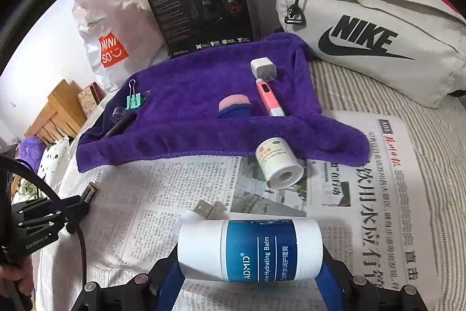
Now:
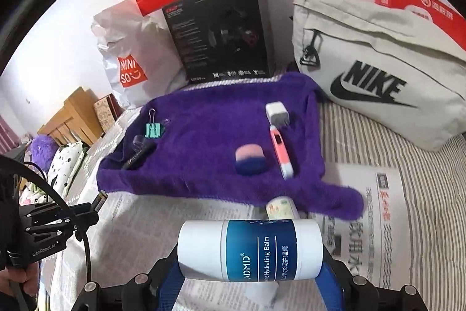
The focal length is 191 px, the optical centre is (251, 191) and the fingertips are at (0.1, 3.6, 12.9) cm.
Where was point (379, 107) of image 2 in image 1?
[371, 60]
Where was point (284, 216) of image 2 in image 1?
[278, 157]
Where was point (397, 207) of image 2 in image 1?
[406, 153]
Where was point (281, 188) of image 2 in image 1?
[271, 127]
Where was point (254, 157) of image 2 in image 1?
[239, 103]
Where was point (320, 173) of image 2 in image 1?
[316, 108]
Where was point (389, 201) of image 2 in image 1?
[397, 147]
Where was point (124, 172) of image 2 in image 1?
[101, 142]
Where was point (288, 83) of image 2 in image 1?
[274, 41]
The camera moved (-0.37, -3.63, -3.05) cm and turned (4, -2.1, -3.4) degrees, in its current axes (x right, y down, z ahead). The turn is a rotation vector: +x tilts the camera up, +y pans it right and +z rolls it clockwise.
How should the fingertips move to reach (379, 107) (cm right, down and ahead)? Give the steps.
Same point in image 1: (371, 60)
Lens distortion: too large to triangulate
Depth by eye ≈ 21.8 cm
Right of the camera ≈ 19.2 cm
Down from the camera ≈ -12.6 cm
Offset = (right, down, depth) - fingertips = (19.2, -12.6, 21.8) - (0.1, 3.6, 12.9) = (19.1, -16.2, 8.9) cm
Would closing now pinch that exact spot? no
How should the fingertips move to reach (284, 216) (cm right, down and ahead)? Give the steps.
Same point in image 1: (278, 157)
Lens distortion: small
Corrected for the turn = (278, 157) rotated by (-4, 2.1, 3.4) degrees = (286, 172)
Parallax in y = 172 - 216 = -44 px
Pixels from centre = 172 - 191 = -19 px
Depth = (focal length · move down - pixels from centre · move ahead) / parallax = (191 · (-3.63) - (-19) · (-3.05)) / (-44) = (-693.33 - 57.95) / (-44) = -751.28 / (-44) = 17.1 cm
Right of the camera ≈ 3.1 cm
Down from the camera ≈ 2.3 cm
Offset = (right, down, depth) - fingertips = (3.1, 2.3, 17.1) - (0.1, 3.6, 12.9) = (3.0, -1.3, 4.2) cm
Would closing now pinch that exact spot? no
